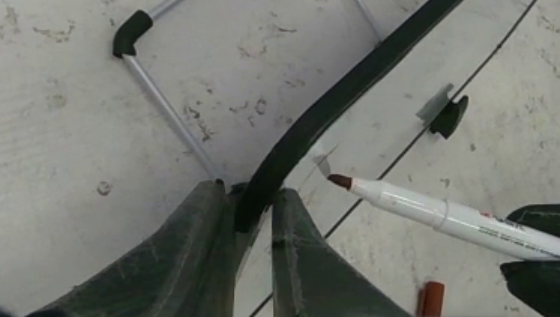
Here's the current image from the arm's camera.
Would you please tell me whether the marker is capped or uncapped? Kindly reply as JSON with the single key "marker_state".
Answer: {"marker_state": "uncapped"}
How far is the red marker cap at (431, 299) located from point (101, 229)? No need to be exact. Say it as you would aloud.
Answer: twenty-one centimetres
Do you think the red marker cap at (431, 299) or point (301, 245) is closer to the camera?
Answer: point (301, 245)
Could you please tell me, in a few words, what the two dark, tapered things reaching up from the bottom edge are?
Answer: Gripper fingers
How far does point (195, 29) lie from the point of view of this shot? No need to be exact. Say it as you would aloud.
Answer: thirty-four centimetres
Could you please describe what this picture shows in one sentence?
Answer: Two dark gripper fingers are at a curved black strip over a scuffed white surface, while a white marker with a brownish tip points in from the right.
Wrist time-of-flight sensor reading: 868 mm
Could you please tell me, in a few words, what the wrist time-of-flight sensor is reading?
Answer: 868 mm
